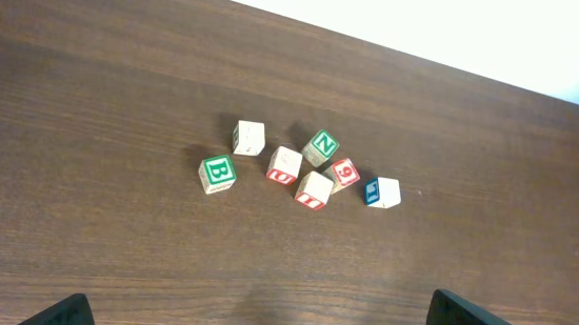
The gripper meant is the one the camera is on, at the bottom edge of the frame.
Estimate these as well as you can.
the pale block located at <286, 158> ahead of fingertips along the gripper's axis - 30 cm
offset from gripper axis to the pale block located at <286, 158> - right: 3 cm; down: 7 cm
